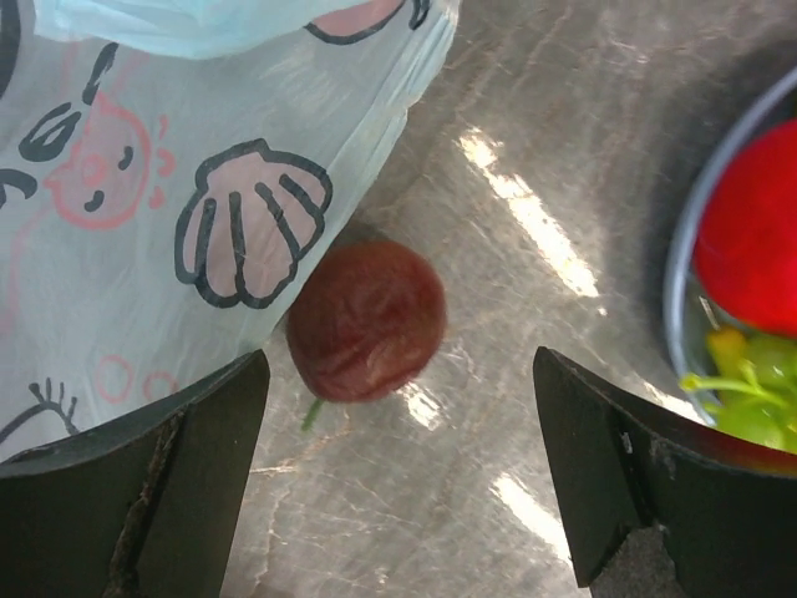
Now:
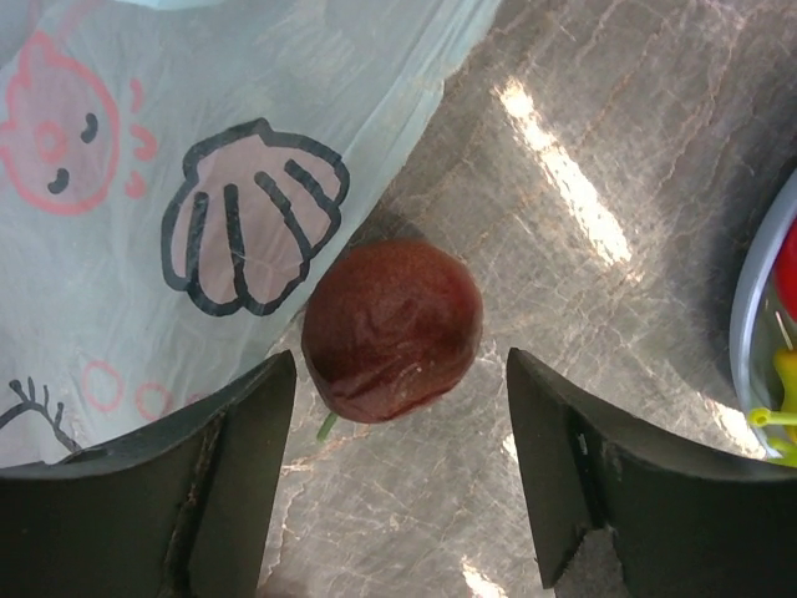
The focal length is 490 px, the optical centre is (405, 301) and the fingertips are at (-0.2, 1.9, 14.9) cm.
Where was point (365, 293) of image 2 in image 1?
[343, 281]
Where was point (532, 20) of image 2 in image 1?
[474, 58]
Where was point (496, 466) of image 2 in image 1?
[470, 460]
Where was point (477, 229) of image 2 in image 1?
[439, 235]
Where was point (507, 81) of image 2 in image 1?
[456, 108]
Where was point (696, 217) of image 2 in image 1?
[627, 219]
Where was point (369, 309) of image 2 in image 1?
[347, 294]
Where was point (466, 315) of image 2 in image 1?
[431, 300]
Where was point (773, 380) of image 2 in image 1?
[707, 360]
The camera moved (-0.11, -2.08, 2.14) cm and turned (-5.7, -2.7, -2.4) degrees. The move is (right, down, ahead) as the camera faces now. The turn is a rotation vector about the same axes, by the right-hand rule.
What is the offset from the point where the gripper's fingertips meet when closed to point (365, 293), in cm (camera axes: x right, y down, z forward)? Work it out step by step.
In image 1: (343, 281)
Lens distortion: small
Corrected for the turn = (343, 281) rotated by (5.7, 2.7, 2.4) degrees = (368, 230)
Parallax in y = 230 - 293 = -63 px
Pixels from centre = 230 - 301 = -71 px
Depth = (focal length × move down - pixels from centre × move ahead) / parallax = (490 × (-2.08) - (-71) × 2.14) / (-63) = (-1019.2 - (-151.94)) / (-63) = -867.26 / (-63) = 13.8 cm
Right of the camera = (x - centre x) × depth / focal length = (365 - 405) × 13.8 / 490 = -1.1 cm
Down from the camera = (y - centre y) × depth / focal length = (293 - 301) × 13.8 / 490 = -0.2 cm
From the fingertips = (right, down, depth) - fingertips = (-1.1, -0.2, 13.8) - (-0.2, 1.9, 14.9) = (-0.9, -2.1, -1.1) cm
Between the fingers? no
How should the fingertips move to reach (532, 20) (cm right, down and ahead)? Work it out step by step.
In image 1: (474, 58)
Lens distortion: small
Corrected for the turn = (474, 58) rotated by (5.7, 2.7, 2.4) degrees = (514, -5)
Parallax in y = -5 - 20 = -25 px
Pixels from centre = -5 - 301 = -306 px
Depth = (focal length × move down - pixels from centre × move ahead) / parallax = (490 × (-2.08) - (-306) × 2.14) / (-25) = (-1019.2 - (-654.84)) / (-25) = -364.36 / (-25) = 14.6 cm
Right of the camera = (x - centre x) × depth / focal length = (532 - 405) × 14.6 / 490 = 3.8 cm
Down from the camera = (y - centre y) × depth / focal length = (20 - 301) × 14.6 / 490 = -8.4 cm
From the fingertips = (right, down, depth) - fingertips = (3.8, -8.4, 14.6) - (-0.2, 1.9, 14.9) = (4.0, -10.3, -0.3) cm
Between the fingers? no
